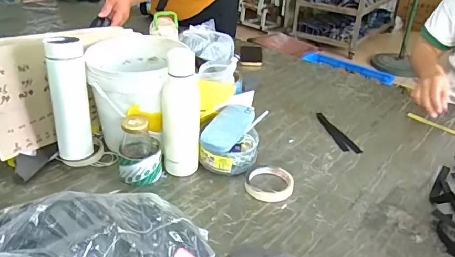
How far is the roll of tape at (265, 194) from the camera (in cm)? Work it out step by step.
Endpoints: (244, 184), (294, 184)
Physical size: about 9.5 cm
Size in the image = 294 - 244 = 50 px
Focal length: about 390 px
Depth = focal length * physical size / size in the image = 390 * 9.5 / 50 = 74.1 cm
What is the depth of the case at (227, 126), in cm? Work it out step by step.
Endpoints: (248, 106), (208, 150)
Physical size: about 11.8 cm
Size in the image = sqrt((248 - 208)^2 + (150 - 106)^2) = 59 px
Depth = focal length * physical size / size in the image = 390 * 11.8 / 59 = 78.0 cm
